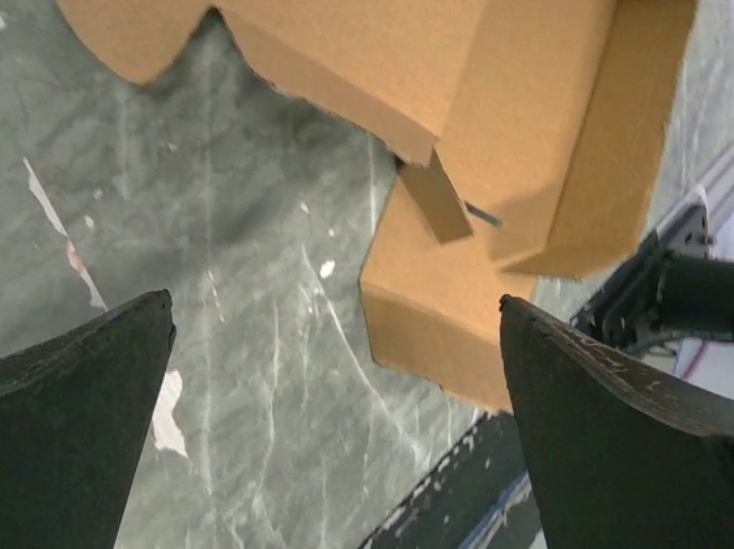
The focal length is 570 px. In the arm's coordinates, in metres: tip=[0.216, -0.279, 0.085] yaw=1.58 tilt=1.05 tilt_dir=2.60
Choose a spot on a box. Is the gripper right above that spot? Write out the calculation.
Box: pixel (495, 52)
Where the gripper would land: (205, 277)
Offset right in the image ≈ 0.143 m
Offset up in the image ≈ 0.103 m
Image right, in the arm's axes = (cos(yaw), sin(yaw)) = (cos(1.58), sin(1.58)) = (-0.009, 1.000)
Image up, in the arm's axes = (-sin(yaw), cos(yaw)) = (-1.000, -0.009)
Move = offset right * image right + offset up * image up = 0.143 * (-0.009, 1.000) + 0.103 * (-1.000, -0.009) = (-0.104, 0.142) m
Target = tip + move = (0.216, -0.279) + (-0.104, 0.142) = (0.112, -0.137) m
Length of the move = sqrt((-0.104)^2 + 0.142^2) = 0.176 m
Lined up (within 0.02 m)? 0.176 >= 0.02, so no
